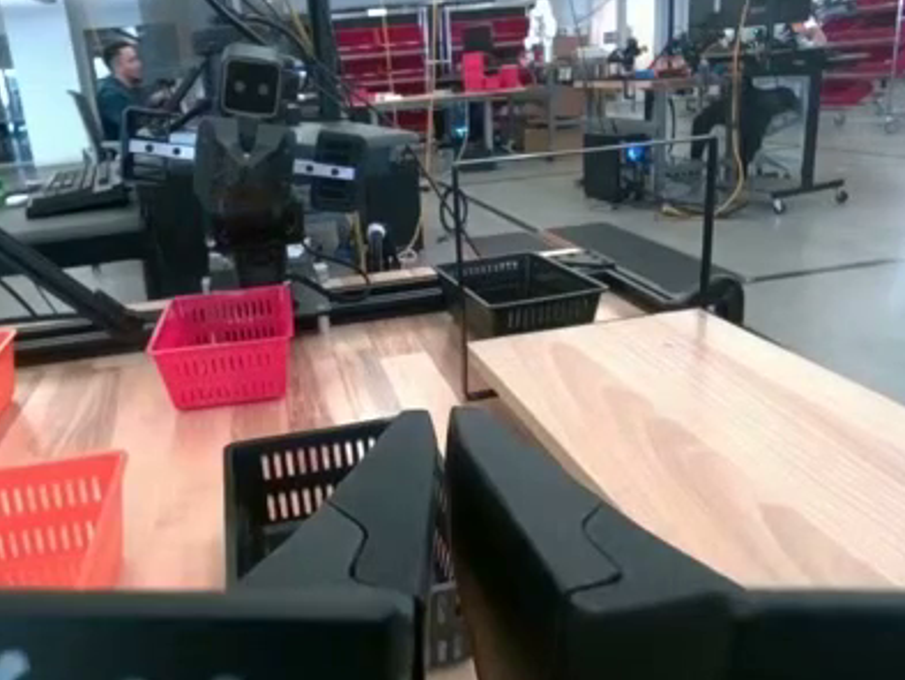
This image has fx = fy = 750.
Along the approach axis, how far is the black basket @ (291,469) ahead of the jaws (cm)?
27.9 centimetres
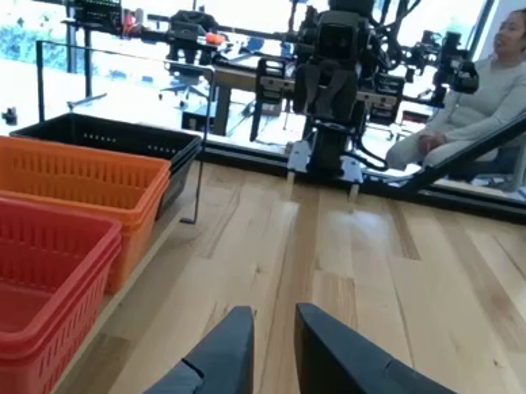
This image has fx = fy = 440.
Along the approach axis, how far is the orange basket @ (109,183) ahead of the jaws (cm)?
26.9 centimetres
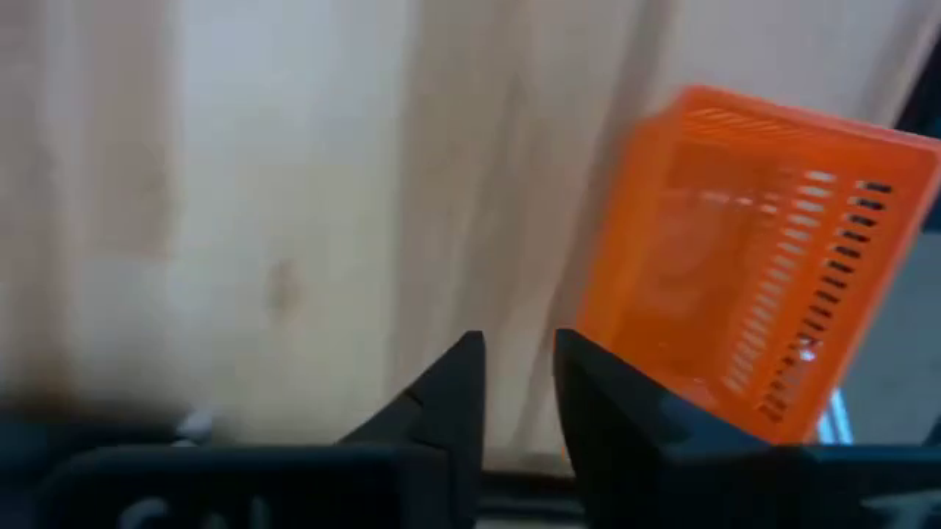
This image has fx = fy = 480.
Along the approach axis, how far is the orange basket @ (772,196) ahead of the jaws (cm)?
13.2 centimetres
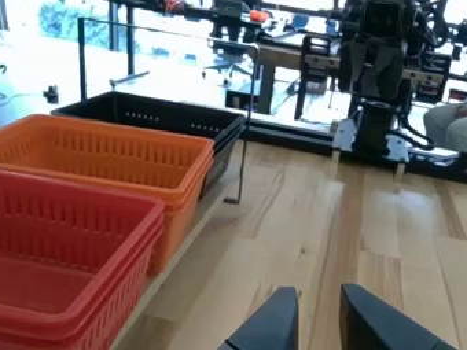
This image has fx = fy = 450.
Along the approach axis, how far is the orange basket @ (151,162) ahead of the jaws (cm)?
26.9 centimetres
